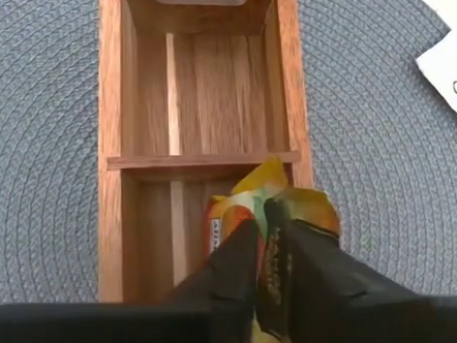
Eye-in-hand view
### Horizontally, relative to the wooden compartment tray seen at (115, 113), is the yellow-orange tea sachet seen at (265, 196) left or right in the picture?
Right

### What vertical direction in the picture is the yellow-orange tea sachet seen at (265, 196) from the wooden compartment tray seen at (115, 113), up or down?
Down

